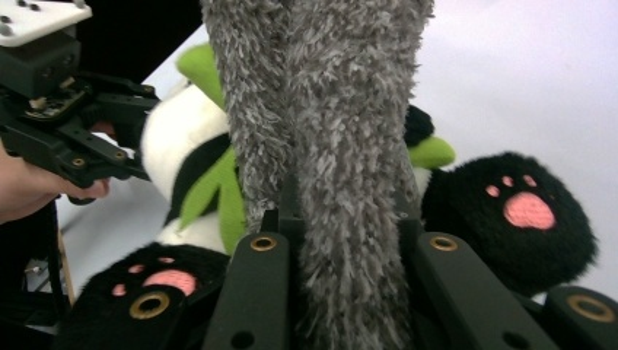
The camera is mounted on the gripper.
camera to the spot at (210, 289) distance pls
around 2.7 in
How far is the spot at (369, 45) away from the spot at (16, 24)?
around 7.9 in
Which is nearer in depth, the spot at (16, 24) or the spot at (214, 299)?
the spot at (214, 299)
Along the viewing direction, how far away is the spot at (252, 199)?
around 4.0 in
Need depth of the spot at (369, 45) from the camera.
around 2.8 in
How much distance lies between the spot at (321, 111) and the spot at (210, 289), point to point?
around 1.8 in
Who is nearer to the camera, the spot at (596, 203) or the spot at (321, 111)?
the spot at (321, 111)
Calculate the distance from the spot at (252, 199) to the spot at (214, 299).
around 1.5 in
